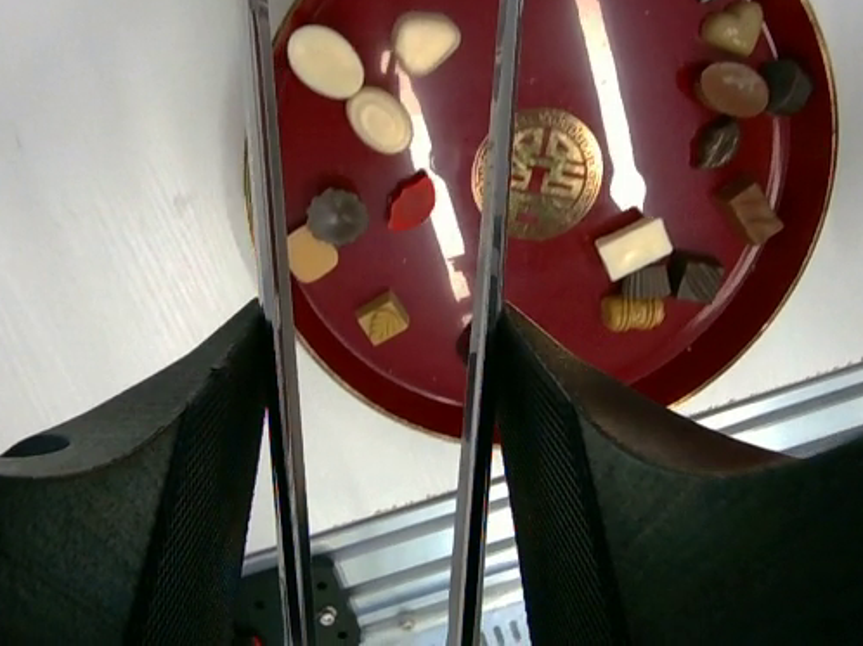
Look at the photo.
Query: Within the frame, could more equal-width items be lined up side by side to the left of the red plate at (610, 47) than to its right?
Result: yes
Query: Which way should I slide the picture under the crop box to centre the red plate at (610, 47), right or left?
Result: left
